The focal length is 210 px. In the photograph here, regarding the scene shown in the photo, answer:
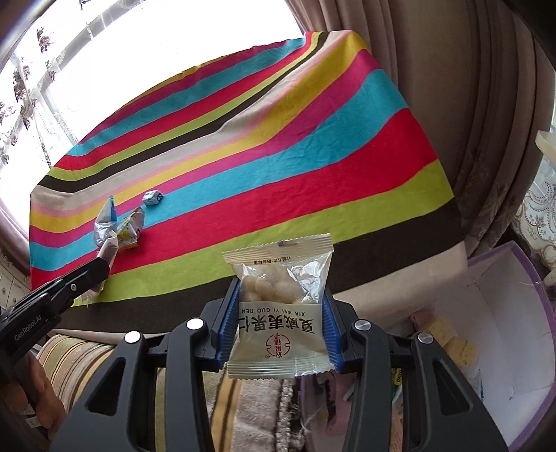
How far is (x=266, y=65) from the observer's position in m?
0.422

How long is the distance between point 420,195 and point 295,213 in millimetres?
137

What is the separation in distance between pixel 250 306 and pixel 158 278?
161 millimetres

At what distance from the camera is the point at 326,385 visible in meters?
0.168

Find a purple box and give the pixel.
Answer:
(521, 259)

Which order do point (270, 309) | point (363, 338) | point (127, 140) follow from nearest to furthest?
point (363, 338) < point (270, 309) < point (127, 140)

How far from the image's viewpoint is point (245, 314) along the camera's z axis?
0.100 m

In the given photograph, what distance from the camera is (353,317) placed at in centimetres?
8.4

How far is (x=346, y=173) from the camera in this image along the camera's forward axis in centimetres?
23.6

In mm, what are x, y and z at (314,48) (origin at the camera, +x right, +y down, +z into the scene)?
(72, -367, 309)

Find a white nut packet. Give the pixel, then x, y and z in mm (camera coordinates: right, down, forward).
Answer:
(281, 313), at (1, 39, 97)

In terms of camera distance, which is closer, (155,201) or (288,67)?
(155,201)

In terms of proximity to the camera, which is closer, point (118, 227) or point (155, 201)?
point (118, 227)

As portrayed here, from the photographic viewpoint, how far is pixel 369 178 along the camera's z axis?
0.221 m

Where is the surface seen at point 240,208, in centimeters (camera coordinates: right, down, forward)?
(-4.4, -2.7, 24.2)

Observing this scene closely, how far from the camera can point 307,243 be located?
0.386 feet

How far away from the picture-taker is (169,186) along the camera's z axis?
0.323 meters

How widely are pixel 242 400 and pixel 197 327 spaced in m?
0.089

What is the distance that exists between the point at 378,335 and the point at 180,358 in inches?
2.83
